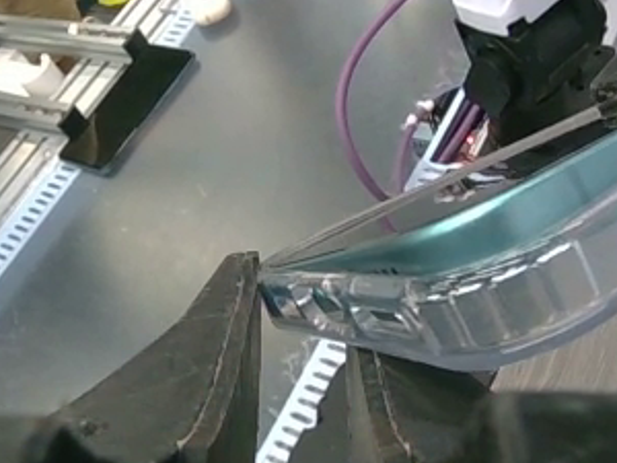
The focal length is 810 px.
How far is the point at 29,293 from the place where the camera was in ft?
2.37

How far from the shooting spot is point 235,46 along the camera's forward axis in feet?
2.69

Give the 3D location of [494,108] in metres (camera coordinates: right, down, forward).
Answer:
(0.127, -0.084, 0.542)

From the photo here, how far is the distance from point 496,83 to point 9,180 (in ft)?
1.75

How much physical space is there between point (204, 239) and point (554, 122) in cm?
29.8

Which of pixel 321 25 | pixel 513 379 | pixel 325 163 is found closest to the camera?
pixel 513 379

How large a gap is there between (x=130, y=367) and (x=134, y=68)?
2.610 ft

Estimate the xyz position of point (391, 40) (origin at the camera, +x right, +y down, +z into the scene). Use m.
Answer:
(0.078, -0.179, 0.744)

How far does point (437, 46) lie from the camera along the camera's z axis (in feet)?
2.35

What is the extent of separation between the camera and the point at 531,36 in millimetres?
492

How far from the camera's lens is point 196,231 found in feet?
2.27

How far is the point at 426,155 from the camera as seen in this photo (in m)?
0.65

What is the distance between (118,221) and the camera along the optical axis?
734 millimetres

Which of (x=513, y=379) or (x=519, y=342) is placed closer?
(x=519, y=342)

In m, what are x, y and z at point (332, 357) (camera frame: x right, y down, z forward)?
(0.017, 0.088, 0.573)

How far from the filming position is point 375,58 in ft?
2.42

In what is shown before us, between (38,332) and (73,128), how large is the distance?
228 mm

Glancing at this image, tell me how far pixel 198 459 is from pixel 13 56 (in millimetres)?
983

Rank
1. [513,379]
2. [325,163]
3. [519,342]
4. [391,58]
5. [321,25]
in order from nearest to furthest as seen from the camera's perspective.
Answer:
[519,342] → [513,379] → [325,163] → [391,58] → [321,25]

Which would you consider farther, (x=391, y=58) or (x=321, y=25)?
(x=321, y=25)

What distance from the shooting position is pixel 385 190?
644mm

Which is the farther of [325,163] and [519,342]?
[325,163]

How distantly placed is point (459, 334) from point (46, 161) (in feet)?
2.59
